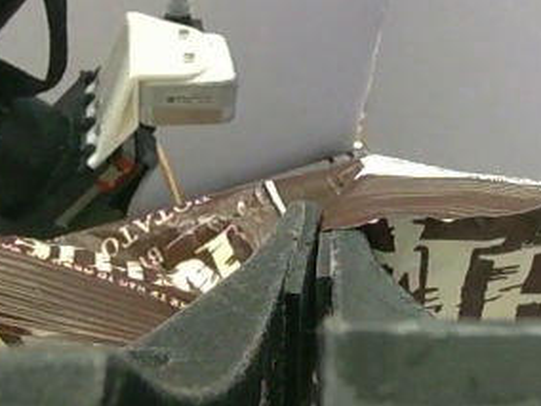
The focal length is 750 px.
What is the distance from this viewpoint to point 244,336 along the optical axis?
0.276 feet

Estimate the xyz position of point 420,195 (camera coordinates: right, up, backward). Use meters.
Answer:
(0.031, 0.002, -0.153)

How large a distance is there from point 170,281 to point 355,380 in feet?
0.407

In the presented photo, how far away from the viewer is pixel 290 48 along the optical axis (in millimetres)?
824

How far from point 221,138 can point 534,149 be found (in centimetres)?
35.7

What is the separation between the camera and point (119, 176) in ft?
1.145

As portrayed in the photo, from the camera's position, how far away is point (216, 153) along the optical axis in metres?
0.892

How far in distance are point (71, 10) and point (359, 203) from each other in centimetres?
57.7

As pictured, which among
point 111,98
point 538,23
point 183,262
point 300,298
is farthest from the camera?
point 538,23

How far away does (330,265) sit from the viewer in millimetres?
109

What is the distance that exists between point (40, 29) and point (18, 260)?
1.864 feet

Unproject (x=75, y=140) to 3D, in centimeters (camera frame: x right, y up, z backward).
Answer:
(-8.8, 2.9, -35.1)

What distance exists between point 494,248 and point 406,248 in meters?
0.019

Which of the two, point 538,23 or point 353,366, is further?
point 538,23

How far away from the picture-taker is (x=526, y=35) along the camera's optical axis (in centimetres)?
66.3

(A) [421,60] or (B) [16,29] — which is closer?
(B) [16,29]

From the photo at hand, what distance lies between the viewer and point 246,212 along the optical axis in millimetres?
167

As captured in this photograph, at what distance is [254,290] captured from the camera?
9.9 centimetres

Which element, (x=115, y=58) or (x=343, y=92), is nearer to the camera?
(x=115, y=58)

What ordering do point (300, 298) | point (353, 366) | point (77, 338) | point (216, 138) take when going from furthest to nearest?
point (216, 138), point (77, 338), point (300, 298), point (353, 366)

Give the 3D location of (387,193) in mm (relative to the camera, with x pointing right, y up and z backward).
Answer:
(24, 2, -154)

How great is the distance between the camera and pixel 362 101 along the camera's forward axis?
3.121ft
